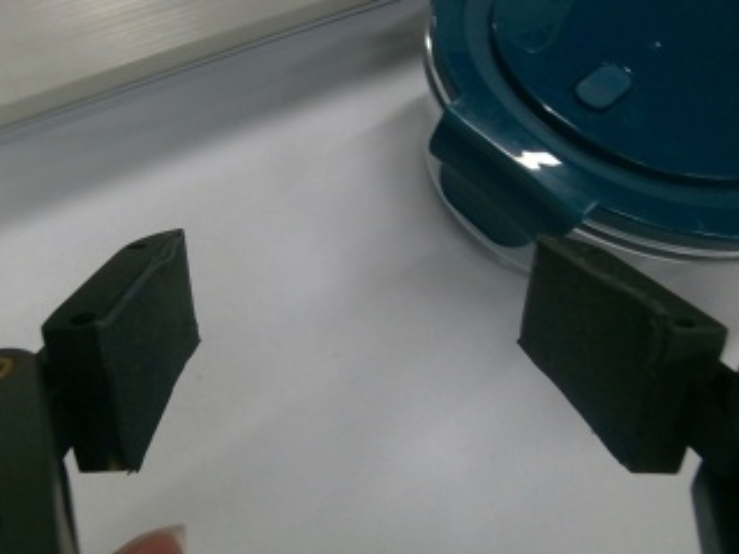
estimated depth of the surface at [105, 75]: 0.202 m
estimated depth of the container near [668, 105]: 0.159 m
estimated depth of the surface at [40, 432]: 0.057 m
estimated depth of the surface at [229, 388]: 0.165 m
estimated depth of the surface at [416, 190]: 0.218 m
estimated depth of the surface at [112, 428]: 0.073 m
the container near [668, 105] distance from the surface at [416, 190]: 0.093 m
